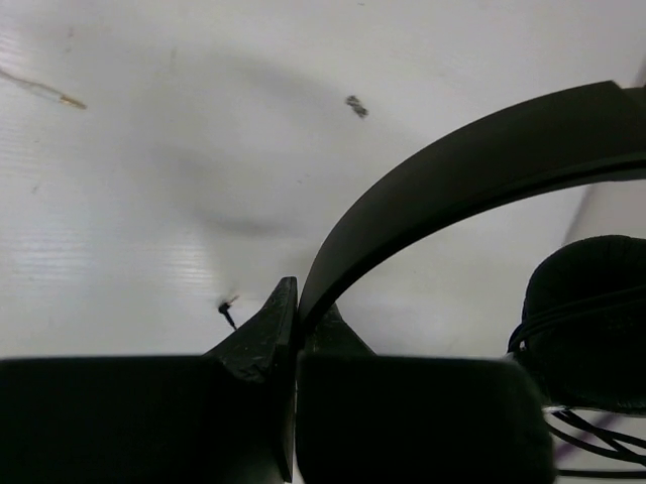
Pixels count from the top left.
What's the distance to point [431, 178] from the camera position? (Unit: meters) 0.074 m
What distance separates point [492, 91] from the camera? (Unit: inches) 18.9 in
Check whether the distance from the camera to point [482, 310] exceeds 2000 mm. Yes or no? No
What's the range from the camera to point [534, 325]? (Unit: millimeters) 164 mm
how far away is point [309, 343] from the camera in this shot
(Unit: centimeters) 9.1 cm
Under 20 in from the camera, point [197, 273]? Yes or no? Yes
